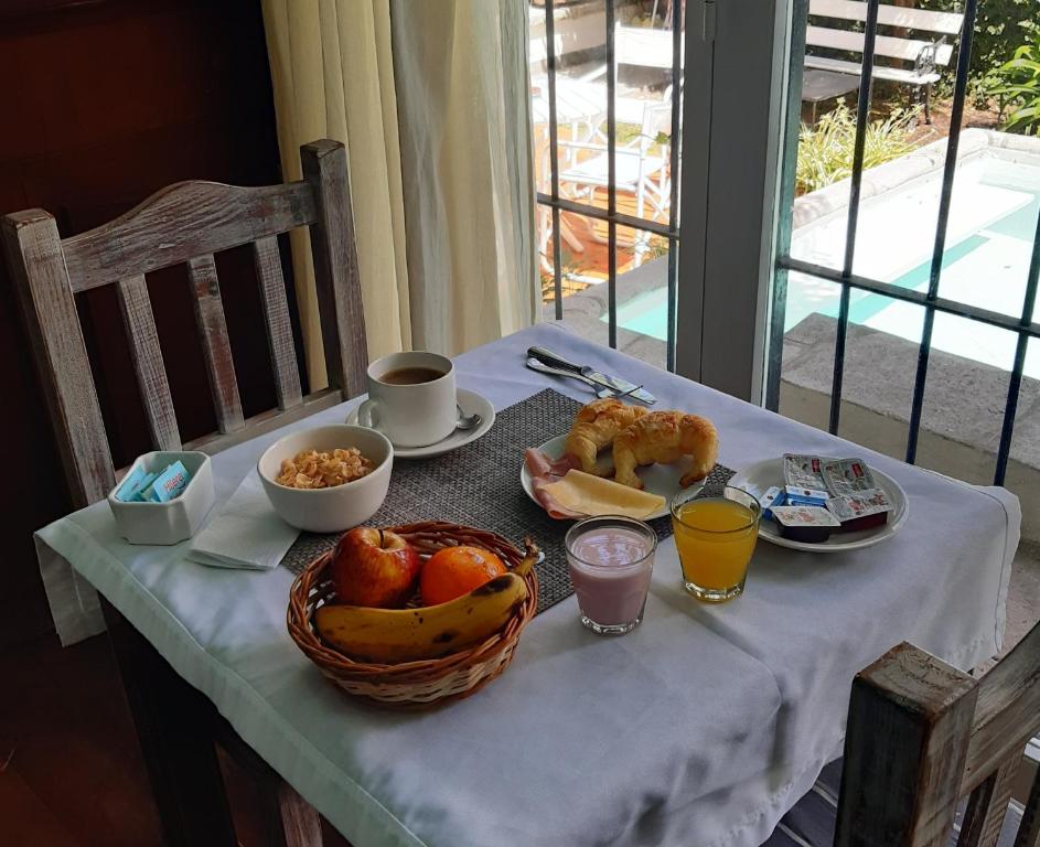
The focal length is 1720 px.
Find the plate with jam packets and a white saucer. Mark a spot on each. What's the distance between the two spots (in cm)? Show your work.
Plate with jam packets: pixel (824, 502), depth ≈ 146.9 cm
White saucer: pixel (456, 437), depth ≈ 162.7 cm
Difference across the image ≈ 32.5 cm
Depth difference = 162.7 - 146.9 = 15.8 cm
Total distance = sqrt(difference across the image^2 + depth difference^2) = sqrt(32.5^2 + 15.8^2) = 36.1 cm
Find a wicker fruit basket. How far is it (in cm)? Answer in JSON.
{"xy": [421, 673], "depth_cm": 125.5}
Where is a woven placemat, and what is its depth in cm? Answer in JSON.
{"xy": [490, 491], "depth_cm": 155.3}
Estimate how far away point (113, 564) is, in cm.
149.6
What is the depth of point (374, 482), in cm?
148.8
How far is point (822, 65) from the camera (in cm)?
195.8
